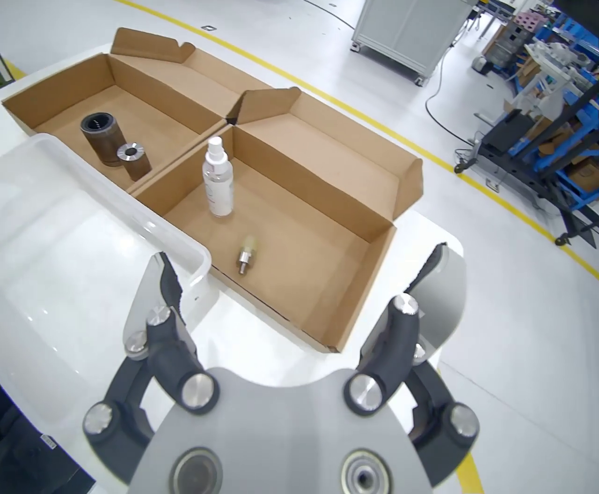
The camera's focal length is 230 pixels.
the small metal fitting located at (245,254) depth: 0.326 metres
estimated depth of the small metal bushing located at (133,162): 0.329 metres
direct distance the dark cylinder located at (101,140)–the small metal bushing located at (133,162): 0.060 metres
the spot at pixel (263,193) compared to the spot at pixel (446,19), nearer: the spot at pixel (263,193)
the spot at pixel (356,191) depth value: 0.375 metres
